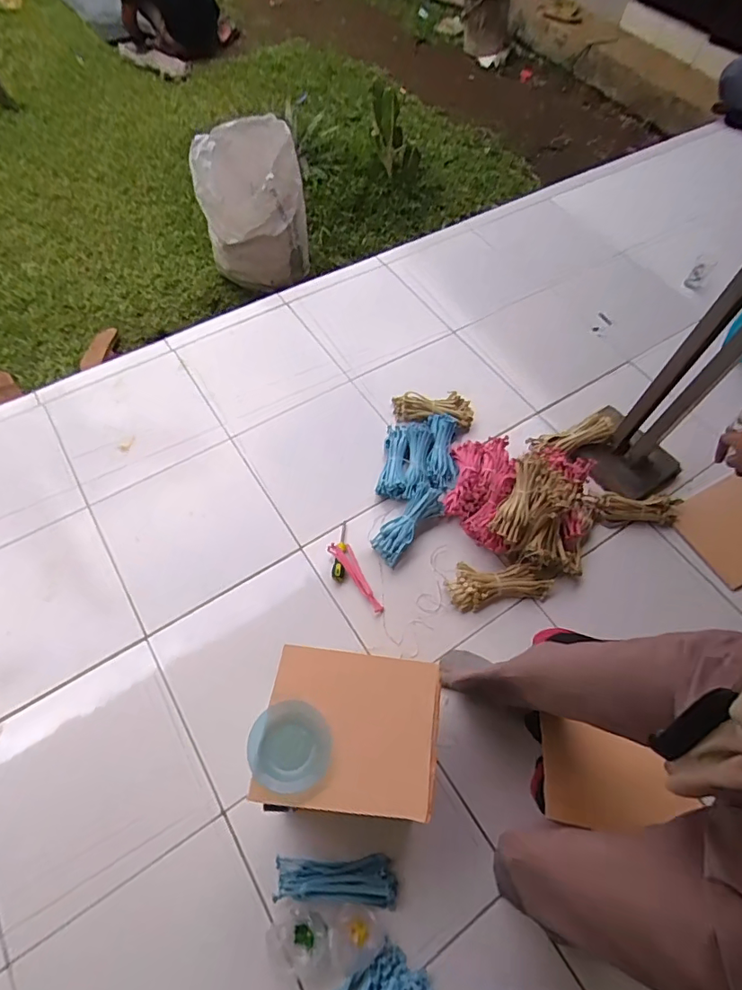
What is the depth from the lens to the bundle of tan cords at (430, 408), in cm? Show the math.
Edges: (391, 401), (473, 413)
Physical size parallel to the image plane ≈ 23.5 cm
Size in the image = √((473 - 391)² + (413 - 401)²) = 83 px
Focal length ≈ 510 px
Distance from the camera = focal length · physical size / size in the image = 510 · 23.5 / 83 = 144.4 cm
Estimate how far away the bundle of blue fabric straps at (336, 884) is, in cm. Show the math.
Edges: (277, 877), (398, 883)
Physical size parallel to the image plane ≈ 22.0 cm
Size in the image = √((398 - 277)² + (883 - 877)²) = 121 px
Distance from the camera = focal length · physical size / size in the image = 510 · 22.0 / 121 = 92.7 cm
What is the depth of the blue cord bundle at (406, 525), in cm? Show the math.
Edges: (438, 490), (379, 556)
Physical size parallel to the image plane ≈ 22.0 cm
Size in the image = √((438 - 379)² + (556 - 490)²) = 89 px
Distance from the camera = focal length · physical size / size in the image = 510 · 22.0 / 89 = 126.1 cm
